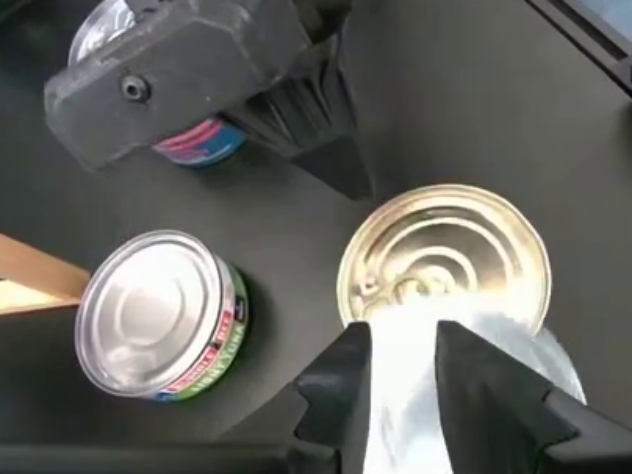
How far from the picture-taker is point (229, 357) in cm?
26.2

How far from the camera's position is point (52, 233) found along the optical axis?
14.14 inches

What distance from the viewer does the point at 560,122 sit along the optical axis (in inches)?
10.15

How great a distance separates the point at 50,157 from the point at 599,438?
0.414 m

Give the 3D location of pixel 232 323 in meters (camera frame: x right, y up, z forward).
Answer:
(-0.041, -0.043, 0.259)

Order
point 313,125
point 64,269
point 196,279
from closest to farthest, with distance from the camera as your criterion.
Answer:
point 313,125 < point 196,279 < point 64,269

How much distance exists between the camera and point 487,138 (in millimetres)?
270

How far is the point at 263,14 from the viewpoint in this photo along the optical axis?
11.3 centimetres

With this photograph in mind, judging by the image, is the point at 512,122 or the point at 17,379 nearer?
the point at 512,122

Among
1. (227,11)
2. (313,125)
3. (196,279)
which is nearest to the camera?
(227,11)

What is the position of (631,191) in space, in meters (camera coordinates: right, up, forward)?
(0.152, 0.022, 0.231)

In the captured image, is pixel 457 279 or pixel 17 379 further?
pixel 17 379

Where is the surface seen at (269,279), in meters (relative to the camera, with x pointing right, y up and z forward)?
(-0.025, -0.024, 0.284)

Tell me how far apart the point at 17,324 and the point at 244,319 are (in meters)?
0.169

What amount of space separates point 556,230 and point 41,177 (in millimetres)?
351

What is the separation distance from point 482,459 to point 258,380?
0.658 ft

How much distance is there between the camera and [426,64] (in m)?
0.304

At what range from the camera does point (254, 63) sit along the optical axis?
0.361 ft

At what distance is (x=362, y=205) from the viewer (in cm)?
28.1

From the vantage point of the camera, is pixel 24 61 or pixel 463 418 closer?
pixel 463 418

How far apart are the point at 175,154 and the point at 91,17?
3.44 inches

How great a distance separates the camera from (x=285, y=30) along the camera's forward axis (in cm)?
12.0

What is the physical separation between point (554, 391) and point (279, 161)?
26.0cm
